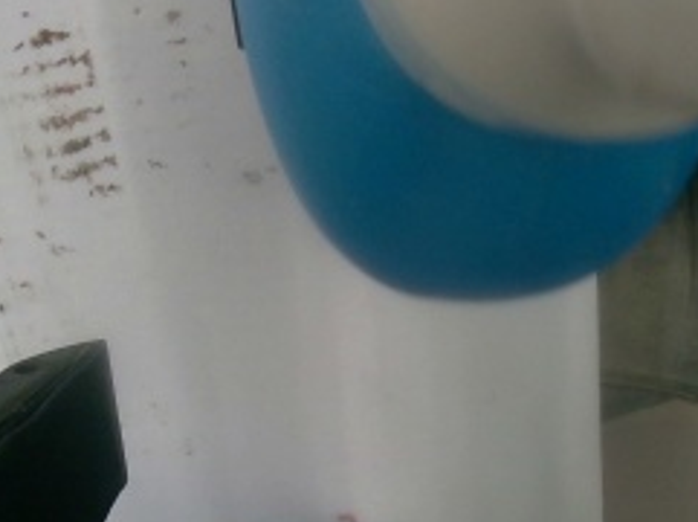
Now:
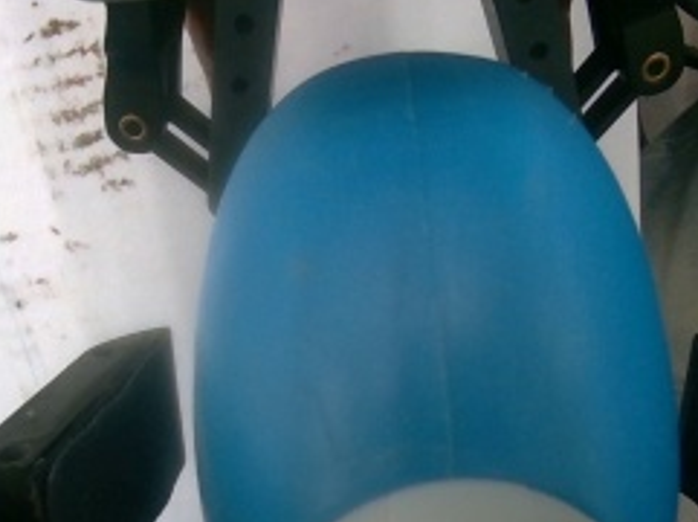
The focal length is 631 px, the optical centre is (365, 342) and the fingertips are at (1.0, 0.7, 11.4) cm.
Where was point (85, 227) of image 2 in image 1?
[71, 231]
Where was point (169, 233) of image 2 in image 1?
[154, 239]
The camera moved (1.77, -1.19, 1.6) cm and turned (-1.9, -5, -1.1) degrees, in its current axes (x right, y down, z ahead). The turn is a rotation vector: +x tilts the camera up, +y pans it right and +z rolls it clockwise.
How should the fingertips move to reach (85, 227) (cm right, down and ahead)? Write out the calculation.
Same point in image 1: (71, 231)
Lens distortion: small
Without the rotation = (71, 231) rotated by (1.9, 5, 1.1) degrees = (136, 209)
Shift in x = 136 - 85 = 51 px
Pixels from centre = 136 - 365 = -229 px
Depth = (focal length * move right - pixels from centre * move ahead) / shift = (631 * 1.77 - (-229) * 1.6) / 51 = (1116.87 - (-366.4)) / 51 = 1483.27 / 51 = 29.1 cm
Right of the camera: about -13.1 cm
Down from the camera: about -5.4 cm
Offset = (right, down, depth) - fingertips = (-13.1, -5.4, 29.1) - (1.0, 0.7, 11.4) = (-14.1, -6.1, 17.7) cm
Between the fingers? no
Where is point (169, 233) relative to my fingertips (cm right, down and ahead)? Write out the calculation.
Same point in image 1: (154, 239)
Lens distortion: small
Without the rotation = (154, 239) rotated by (1.9, 5, 1.1) degrees = (215, 217)
Shift in x = 215 - 169 = 46 px
Pixels from centre = 215 - 365 = -150 px
Depth = (focal length * move right - pixels from centre * move ahead) / shift = (631 * 1.77 - (-150) * 1.6) / 46 = (1116.87 - (-240)) / 46 = 1356.87 / 46 = 29.5 cm
Right of the camera = (x - centre x) * depth / focal length = (169 - 365) * 29.5 / 631 = -9.2 cm
Down from the camera = (y - centre y) * depth / focal length = (233 - 342) * 29.5 / 631 = -5.1 cm
Offset = (right, down, depth) - fingertips = (-9.2, -5.1, 29.5) - (1.0, 0.7, 11.4) = (-10.2, -5.8, 18.1) cm
Between the fingers? no
